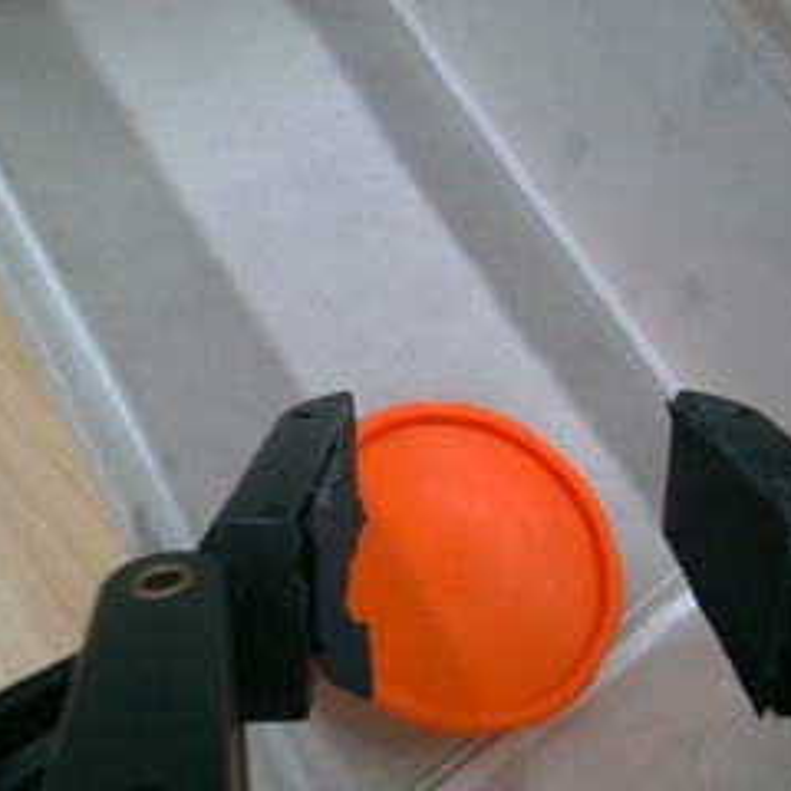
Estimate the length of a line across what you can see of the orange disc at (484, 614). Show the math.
Actual size: about 13.4 cm
Opposite edges: (484, 410), (484, 730)
Apparent size = 730 - 410 = 320 px
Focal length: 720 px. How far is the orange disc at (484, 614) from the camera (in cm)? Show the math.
Depth = focal length * actual size / apparent size = 720 * 13.4 / 320 = 30.1 cm
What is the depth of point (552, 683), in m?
0.30
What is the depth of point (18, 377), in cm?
31.3
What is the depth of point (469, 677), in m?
0.29
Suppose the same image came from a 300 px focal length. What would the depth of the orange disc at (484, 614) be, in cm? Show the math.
Depth = focal length * actual size / apparent size = 300 * 13.4 / 320 = 12.6 cm
